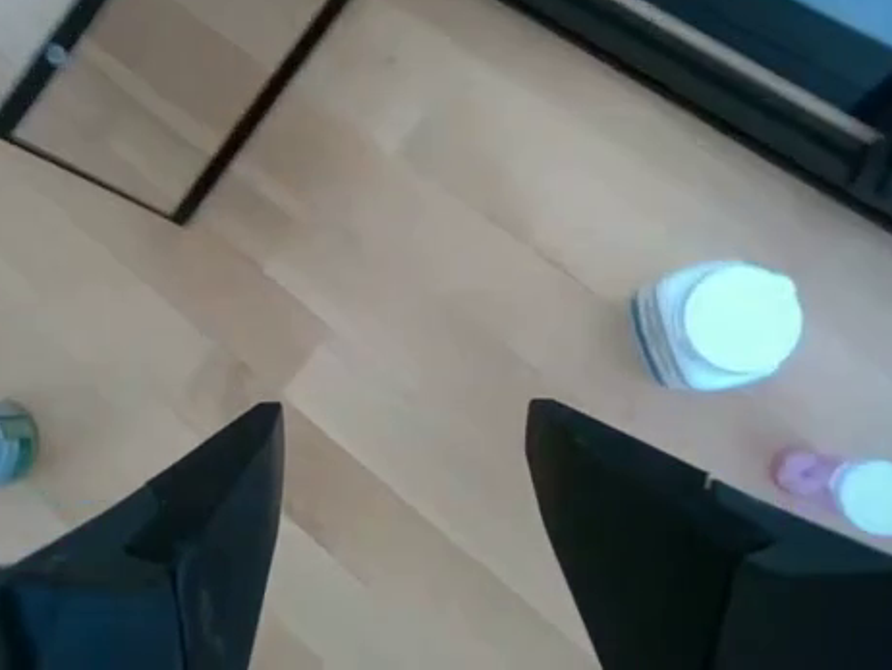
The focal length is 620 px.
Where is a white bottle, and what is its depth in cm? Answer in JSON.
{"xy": [719, 313], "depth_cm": 22.4}
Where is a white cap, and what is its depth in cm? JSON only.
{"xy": [879, 489], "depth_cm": 22.5}
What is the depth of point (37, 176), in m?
0.39
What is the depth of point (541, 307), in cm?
31.5
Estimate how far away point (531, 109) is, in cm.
32.5
